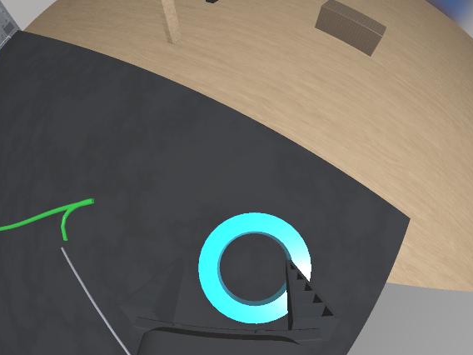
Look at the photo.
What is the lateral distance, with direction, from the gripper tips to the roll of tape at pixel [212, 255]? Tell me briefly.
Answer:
It's 33 mm to the left.
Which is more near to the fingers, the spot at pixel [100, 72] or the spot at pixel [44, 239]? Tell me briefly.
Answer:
closer: the spot at pixel [44, 239]
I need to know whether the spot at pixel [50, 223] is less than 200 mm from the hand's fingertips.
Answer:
No.
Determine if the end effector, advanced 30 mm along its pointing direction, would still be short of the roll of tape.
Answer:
Yes.
